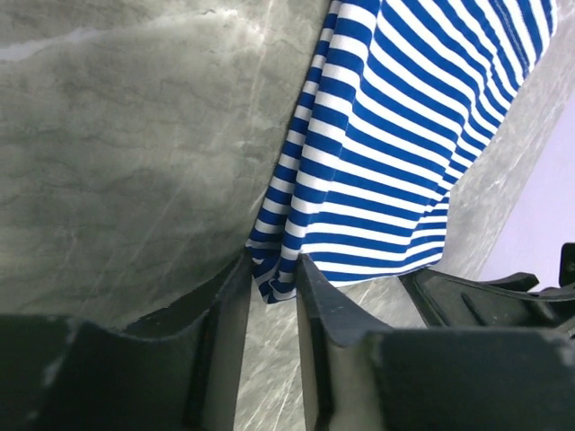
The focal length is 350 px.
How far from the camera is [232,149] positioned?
0.407 ft

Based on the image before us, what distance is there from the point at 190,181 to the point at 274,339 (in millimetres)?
117

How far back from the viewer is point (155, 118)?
10.0 cm

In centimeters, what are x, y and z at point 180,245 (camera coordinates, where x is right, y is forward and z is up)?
(-3.8, 12.5, -1.0)

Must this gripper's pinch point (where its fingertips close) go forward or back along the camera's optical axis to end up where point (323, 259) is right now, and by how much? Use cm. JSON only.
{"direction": "forward", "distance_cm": 2.0}

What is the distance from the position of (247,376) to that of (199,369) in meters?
0.138

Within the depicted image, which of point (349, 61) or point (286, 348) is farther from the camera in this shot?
point (286, 348)

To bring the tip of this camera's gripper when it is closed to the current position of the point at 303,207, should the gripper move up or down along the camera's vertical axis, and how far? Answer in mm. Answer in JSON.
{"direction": "up", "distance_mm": 22}

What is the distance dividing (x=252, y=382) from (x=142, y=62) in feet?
0.575

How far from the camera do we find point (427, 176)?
0.195 m

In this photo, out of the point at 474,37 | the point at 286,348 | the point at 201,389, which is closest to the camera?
the point at 201,389

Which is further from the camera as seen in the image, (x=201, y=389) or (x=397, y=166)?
(x=397, y=166)

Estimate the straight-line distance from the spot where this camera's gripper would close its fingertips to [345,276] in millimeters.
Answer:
52

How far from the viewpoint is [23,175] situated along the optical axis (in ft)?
0.273

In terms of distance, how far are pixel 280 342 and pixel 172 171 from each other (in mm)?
132

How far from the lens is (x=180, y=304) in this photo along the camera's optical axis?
0.291ft

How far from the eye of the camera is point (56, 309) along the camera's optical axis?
102 millimetres

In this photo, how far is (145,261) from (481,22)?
191 mm

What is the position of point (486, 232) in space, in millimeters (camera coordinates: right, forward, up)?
(292, 509, -21)

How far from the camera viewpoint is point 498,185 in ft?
1.460

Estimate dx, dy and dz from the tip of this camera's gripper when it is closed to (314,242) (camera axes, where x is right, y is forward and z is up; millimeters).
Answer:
(19, 12, 6)

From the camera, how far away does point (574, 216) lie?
1.855ft

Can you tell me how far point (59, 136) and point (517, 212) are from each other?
700mm

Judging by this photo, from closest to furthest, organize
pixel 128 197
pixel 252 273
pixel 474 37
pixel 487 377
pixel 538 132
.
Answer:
pixel 487 377, pixel 128 197, pixel 252 273, pixel 474 37, pixel 538 132

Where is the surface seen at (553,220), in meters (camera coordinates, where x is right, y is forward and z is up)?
(0.447, 0.581, -0.004)

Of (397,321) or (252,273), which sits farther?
(397,321)

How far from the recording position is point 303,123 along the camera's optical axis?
0.136 meters
